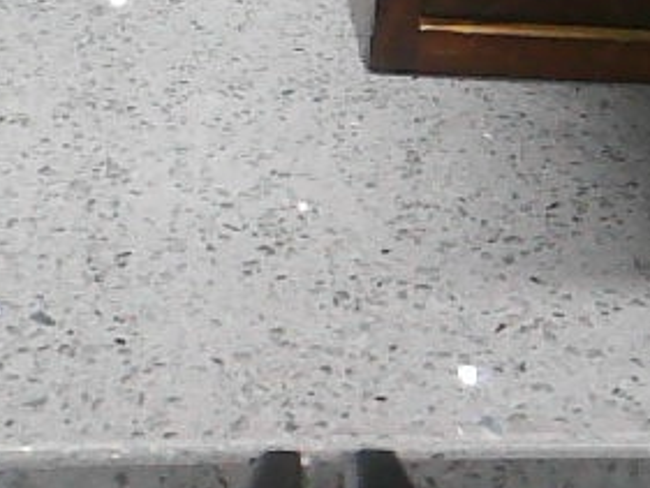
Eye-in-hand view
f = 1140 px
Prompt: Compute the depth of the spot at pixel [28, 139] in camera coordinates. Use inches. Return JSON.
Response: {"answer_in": 9.8}

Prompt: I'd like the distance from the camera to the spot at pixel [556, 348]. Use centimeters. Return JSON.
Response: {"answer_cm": 21.2}

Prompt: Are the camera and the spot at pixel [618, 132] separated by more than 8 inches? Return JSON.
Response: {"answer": true}

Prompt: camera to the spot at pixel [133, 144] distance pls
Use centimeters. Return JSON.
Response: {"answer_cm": 25.2}

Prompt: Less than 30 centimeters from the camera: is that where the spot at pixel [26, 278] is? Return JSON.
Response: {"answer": true}

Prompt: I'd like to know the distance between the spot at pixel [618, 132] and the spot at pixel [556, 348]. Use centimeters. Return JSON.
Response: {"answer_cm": 8.4}

